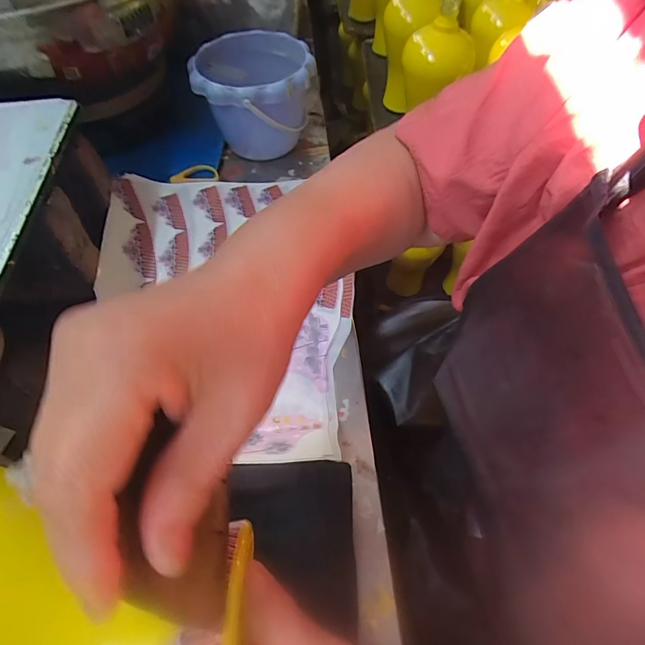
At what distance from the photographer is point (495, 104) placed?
227mm

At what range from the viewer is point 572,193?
208mm

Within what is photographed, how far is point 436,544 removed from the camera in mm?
350

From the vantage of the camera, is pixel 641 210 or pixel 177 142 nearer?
pixel 641 210

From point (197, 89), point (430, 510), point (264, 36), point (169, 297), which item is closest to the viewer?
point (169, 297)

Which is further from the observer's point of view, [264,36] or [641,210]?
[264,36]

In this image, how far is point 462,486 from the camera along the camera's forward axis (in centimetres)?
32.4

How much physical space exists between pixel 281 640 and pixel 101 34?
1.817 ft

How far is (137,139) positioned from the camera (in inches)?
23.75

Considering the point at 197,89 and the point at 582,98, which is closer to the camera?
the point at 582,98

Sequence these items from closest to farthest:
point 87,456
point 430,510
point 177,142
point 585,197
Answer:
point 87,456 < point 585,197 < point 430,510 < point 177,142

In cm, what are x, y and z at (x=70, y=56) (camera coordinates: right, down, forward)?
(-26.4, -27.9, 42.3)

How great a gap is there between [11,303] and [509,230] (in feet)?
1.587

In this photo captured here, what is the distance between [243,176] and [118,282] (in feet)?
0.758

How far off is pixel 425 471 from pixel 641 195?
0.905 ft

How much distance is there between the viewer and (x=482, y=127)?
236mm

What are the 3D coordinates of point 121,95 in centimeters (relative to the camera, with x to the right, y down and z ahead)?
(-25.5, -28.8, 51.3)

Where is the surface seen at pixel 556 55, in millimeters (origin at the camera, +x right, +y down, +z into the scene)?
(112, -128, 195)

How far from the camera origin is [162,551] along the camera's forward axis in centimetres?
13.1

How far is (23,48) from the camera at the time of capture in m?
0.405

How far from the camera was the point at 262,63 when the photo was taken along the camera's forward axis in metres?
0.571

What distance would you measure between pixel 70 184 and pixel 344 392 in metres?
0.339

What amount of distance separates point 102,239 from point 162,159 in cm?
26.7
